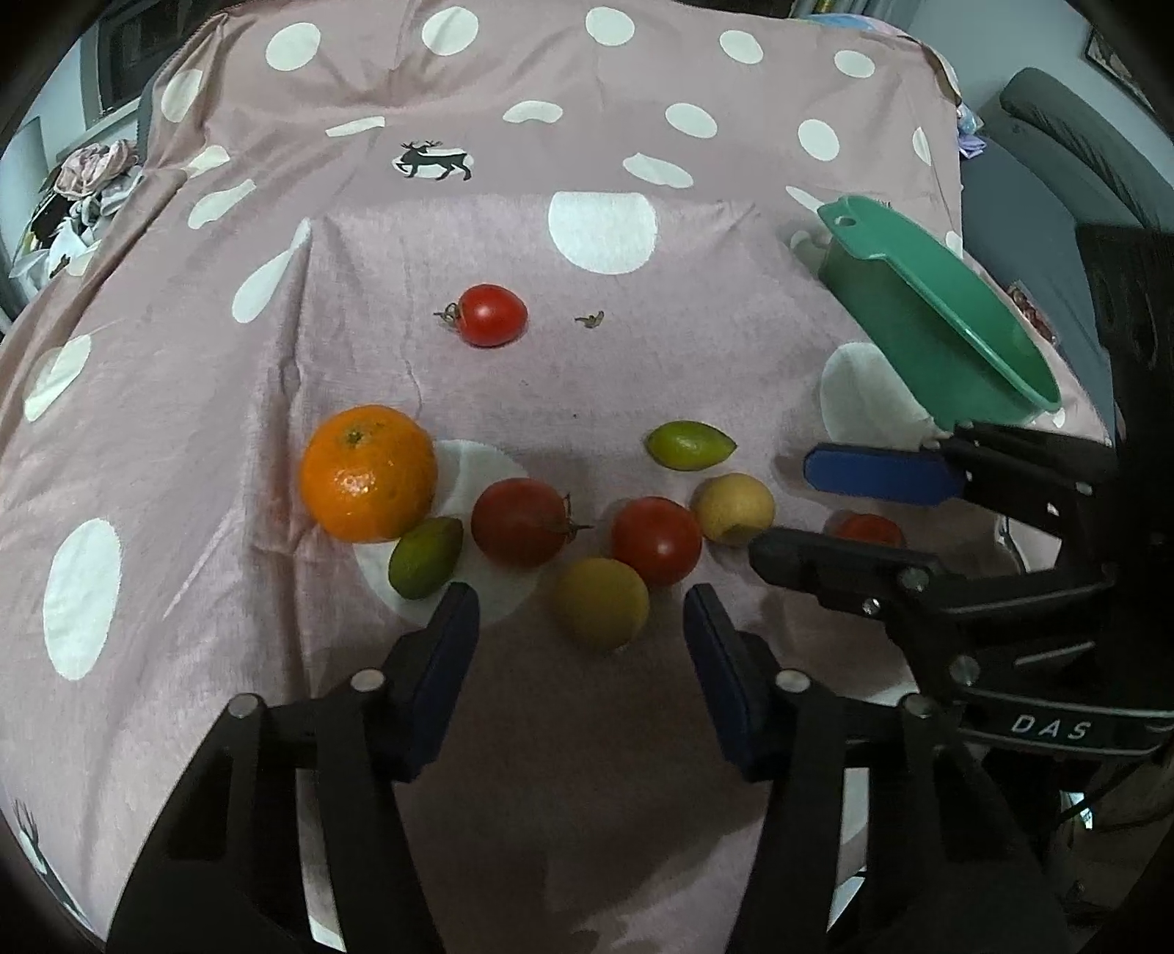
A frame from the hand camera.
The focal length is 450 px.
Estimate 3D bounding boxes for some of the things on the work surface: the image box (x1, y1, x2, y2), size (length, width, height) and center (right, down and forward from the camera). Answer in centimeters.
- red tomato: [470, 478, 586, 569], [2.7, 2.5, 2.0], [-2.0, 1.6, 13.5] cm

